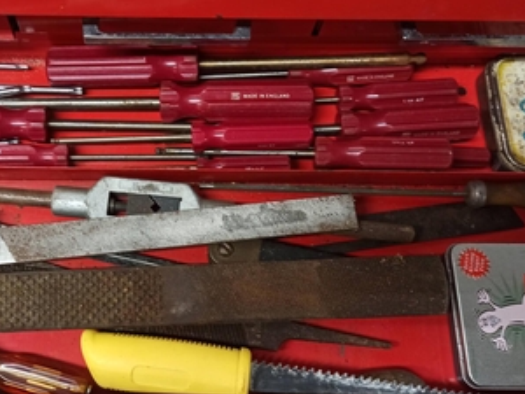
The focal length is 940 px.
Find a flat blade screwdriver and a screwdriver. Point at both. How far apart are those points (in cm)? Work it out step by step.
Flat blade screwdriver: at (193, 67), depth ≈ 60.9 cm
Screwdriver: at (39, 130), depth ≈ 61.4 cm
Gap across the image ≈ 10.8 cm
Depth gap = 61.4 − 60.9 = 0.5 cm
Straight-line distance = √(gap across the image² + depth gap²) = √(10.8² + 0.5²) = 10.8 cm
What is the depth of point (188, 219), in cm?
58.7
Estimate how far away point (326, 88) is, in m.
0.65
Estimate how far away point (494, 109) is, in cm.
63.2
